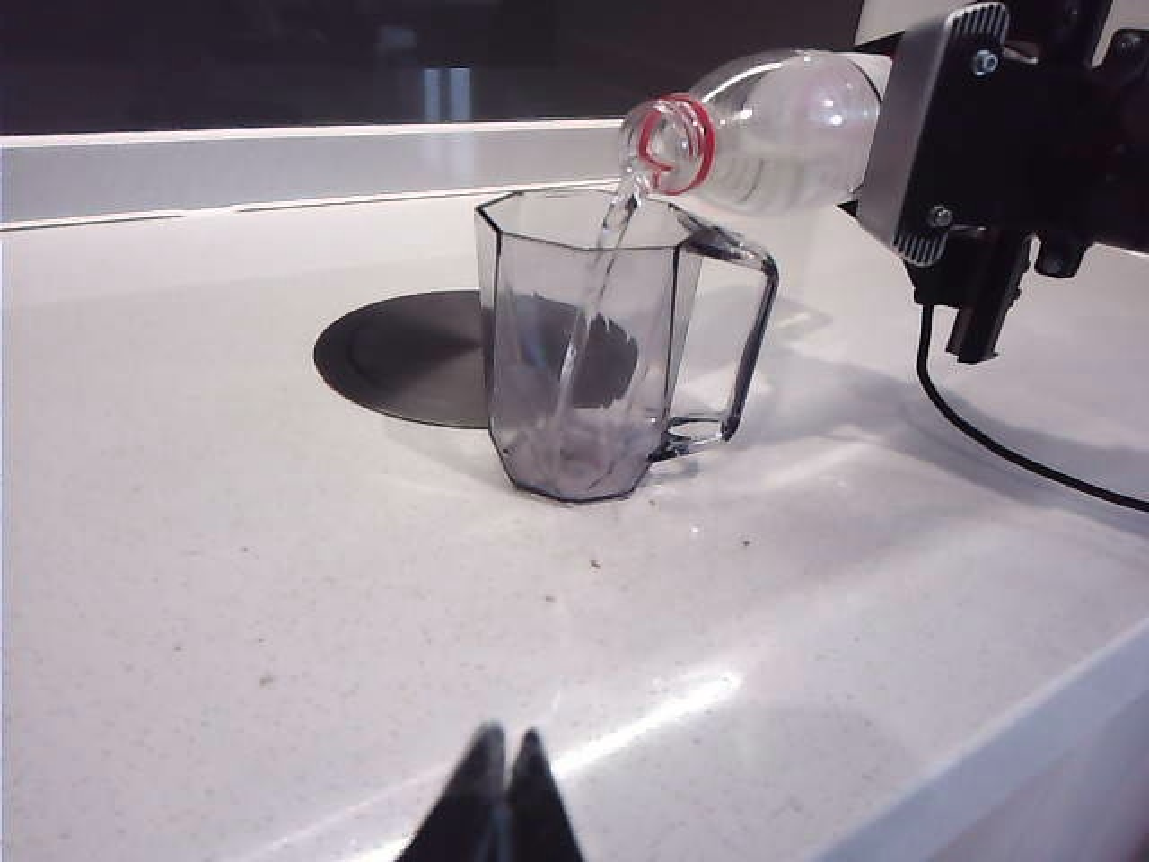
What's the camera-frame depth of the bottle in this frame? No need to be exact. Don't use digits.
Thirty centimetres
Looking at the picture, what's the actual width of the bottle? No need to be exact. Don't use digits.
Six centimetres
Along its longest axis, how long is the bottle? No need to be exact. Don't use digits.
Nine centimetres
